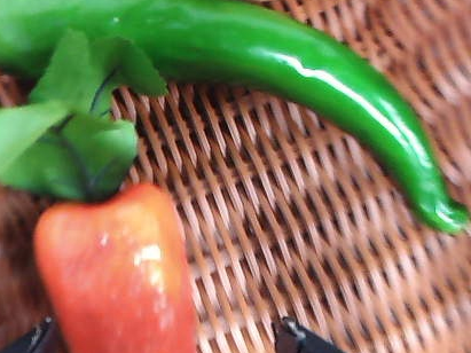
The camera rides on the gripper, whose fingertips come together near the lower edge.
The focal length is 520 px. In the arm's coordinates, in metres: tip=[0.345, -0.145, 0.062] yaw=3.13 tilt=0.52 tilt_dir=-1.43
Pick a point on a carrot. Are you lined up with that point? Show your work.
Carrot: at (126, 335)
Where the gripper would land: (179, 329)
Error right in the image ≈ -0.011 m
Error up in the image ≈ 0.000 m
Image right, in the arm's axes = (cos(yaw), sin(yaw)) = (cos(3.13), sin(3.13)) = (-1.000, 0.012)
Image up, in the arm's axes = (-sin(yaw), cos(yaw)) = (-0.012, -1.000)
Move = error right × image right + error up × image up = -0.011 × (-1.000, 0.012) + 0.000 × (-0.012, -1.000) = (0.011, 0.000) m
Goal = tip + move = (0.345, -0.145) + (0.011, 0.000) = (0.356, -0.145) m
Length of the move = √(0.011² + 0.000²) = 0.011 m
Lined up (within 0.02 m)? 0.011 < 0.02, so yes
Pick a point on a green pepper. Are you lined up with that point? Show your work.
Green pepper: at (228, 46)
Where the gripper would land: (179, 329)
Error right in the image ≈ 0.018 m
Error up in the image ≈ 0.086 m
Image right, in the arm's axes = (cos(yaw), sin(yaw)) = (cos(3.13), sin(3.13)) = (-1.000, 0.012)
Image up, in the arm's axes = (-sin(yaw), cos(yaw)) = (-0.012, -1.000)
Move = error right × image right + error up × image up = 0.018 × (-1.000, 0.012) + 0.086 × (-0.012, -1.000) = (-0.019, -0.086) m
Goal = tip + move = (0.345, -0.145) + (-0.019, -0.086) = (0.326, -0.231) m
Length of the move = √((-0.019)² + (-0.086)²) = 0.088 m
Lined up (within 0.02 m)? 0.088 ≥ 0.02, so no
